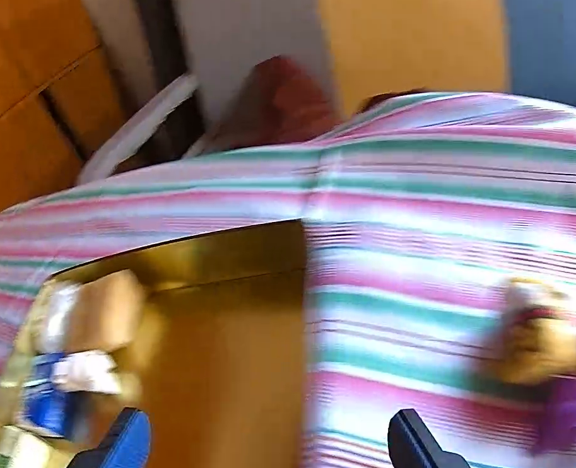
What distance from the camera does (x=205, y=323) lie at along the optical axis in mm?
303

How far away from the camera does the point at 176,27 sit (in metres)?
0.96

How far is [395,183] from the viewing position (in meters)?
0.36

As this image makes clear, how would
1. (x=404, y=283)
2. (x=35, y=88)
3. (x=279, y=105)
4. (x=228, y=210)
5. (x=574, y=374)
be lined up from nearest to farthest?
(x=574, y=374), (x=404, y=283), (x=228, y=210), (x=279, y=105), (x=35, y=88)

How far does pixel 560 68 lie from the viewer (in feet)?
2.03

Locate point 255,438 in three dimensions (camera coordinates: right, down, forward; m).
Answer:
(-0.020, 0.129, 0.221)

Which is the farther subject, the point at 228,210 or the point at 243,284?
the point at 228,210

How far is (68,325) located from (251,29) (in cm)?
79.6

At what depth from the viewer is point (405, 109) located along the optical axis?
16.97 inches

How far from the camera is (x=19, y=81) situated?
3.045ft

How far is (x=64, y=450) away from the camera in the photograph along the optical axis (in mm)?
243

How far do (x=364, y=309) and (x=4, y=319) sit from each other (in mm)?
456

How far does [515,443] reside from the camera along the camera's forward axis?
0.582 ft

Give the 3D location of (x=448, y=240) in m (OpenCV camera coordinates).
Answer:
(0.132, 0.001, 0.303)

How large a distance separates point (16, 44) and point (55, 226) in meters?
0.86

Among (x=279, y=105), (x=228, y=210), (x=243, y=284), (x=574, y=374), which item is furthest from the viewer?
(x=279, y=105)

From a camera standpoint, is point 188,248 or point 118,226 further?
point 118,226

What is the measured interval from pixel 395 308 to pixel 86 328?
246 mm

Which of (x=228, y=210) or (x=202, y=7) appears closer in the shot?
(x=228, y=210)

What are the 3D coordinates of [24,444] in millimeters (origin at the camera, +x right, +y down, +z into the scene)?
(-209, 156, 220)

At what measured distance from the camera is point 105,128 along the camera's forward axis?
49.44 inches

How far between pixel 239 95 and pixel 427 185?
0.72 m

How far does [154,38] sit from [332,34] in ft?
1.78
